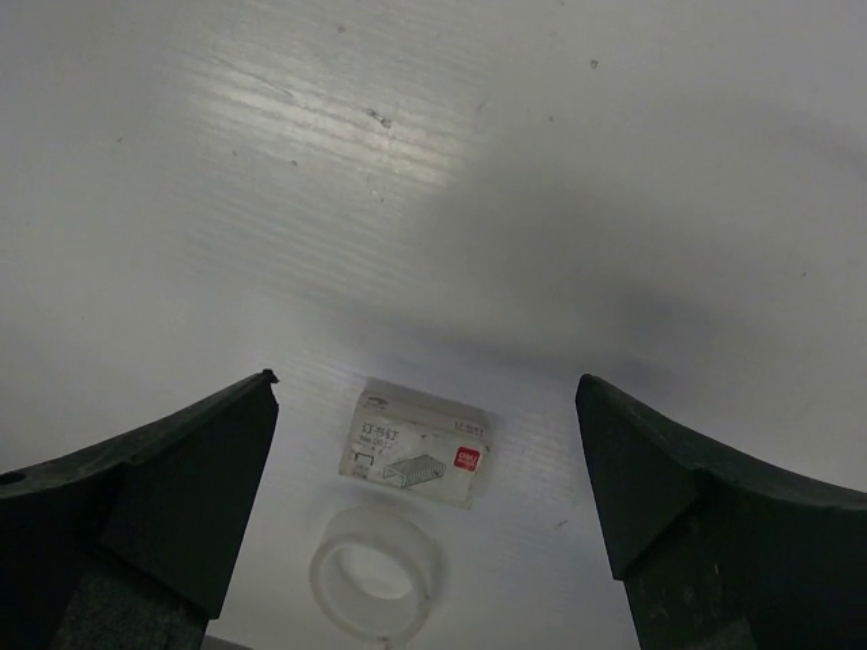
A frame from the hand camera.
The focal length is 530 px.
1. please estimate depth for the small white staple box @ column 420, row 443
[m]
0.199 metres
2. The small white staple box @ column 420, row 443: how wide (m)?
0.051 metres
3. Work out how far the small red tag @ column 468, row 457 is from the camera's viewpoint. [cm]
20.0 centimetres
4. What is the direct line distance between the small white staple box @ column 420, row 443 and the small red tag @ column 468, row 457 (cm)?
1.9 centimetres
